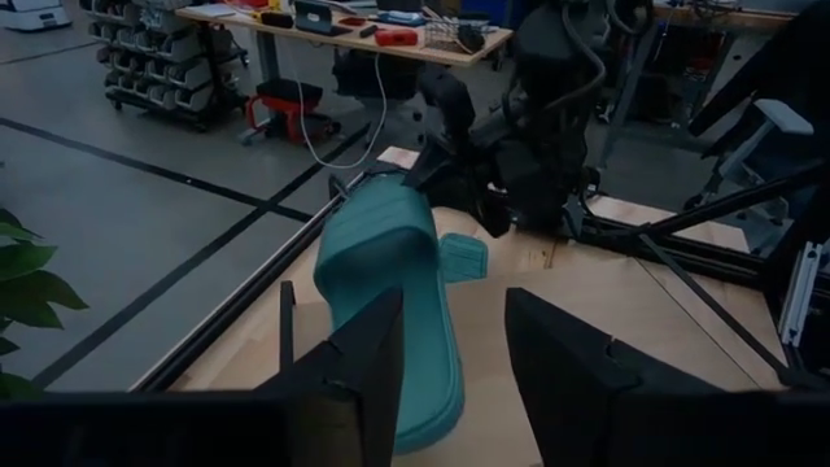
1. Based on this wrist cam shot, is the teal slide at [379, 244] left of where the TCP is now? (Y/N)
Y.
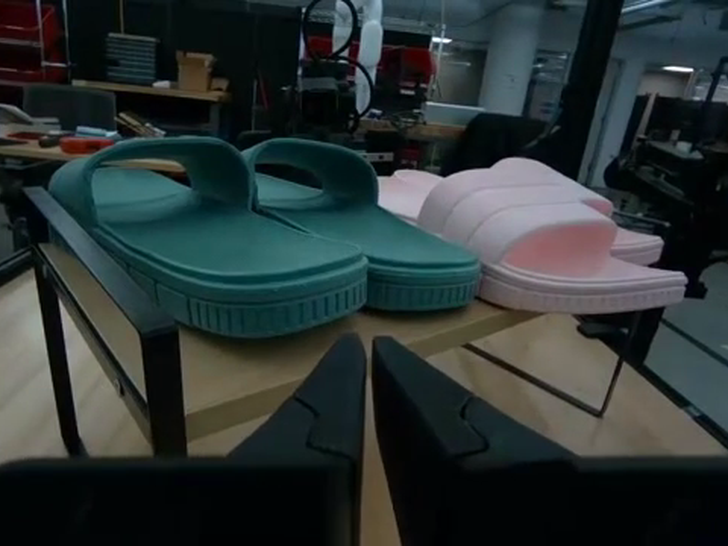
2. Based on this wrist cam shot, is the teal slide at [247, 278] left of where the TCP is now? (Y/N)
Y.
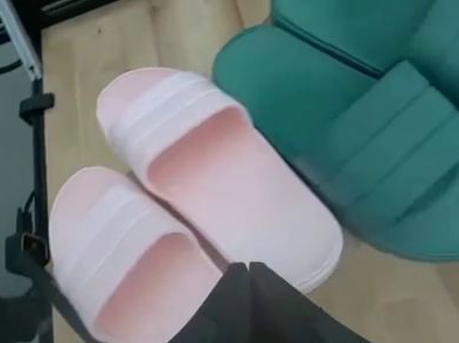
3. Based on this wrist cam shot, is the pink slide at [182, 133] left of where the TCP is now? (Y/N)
Y.
